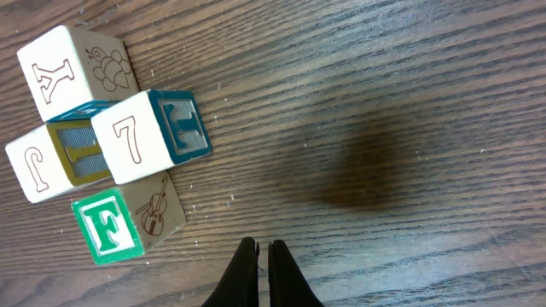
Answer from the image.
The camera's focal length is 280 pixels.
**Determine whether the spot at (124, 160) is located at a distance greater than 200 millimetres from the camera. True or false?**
False.

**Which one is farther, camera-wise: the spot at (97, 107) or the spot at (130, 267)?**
The spot at (130, 267).

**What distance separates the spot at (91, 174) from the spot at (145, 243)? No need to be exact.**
45 millimetres.

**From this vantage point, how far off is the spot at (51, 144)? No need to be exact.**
117 millimetres.

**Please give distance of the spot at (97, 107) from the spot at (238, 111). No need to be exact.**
61 millimetres.

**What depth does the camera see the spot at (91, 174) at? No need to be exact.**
128 millimetres.

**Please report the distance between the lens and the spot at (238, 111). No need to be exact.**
122 millimetres.

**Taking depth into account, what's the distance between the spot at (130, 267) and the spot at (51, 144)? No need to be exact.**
82 millimetres.

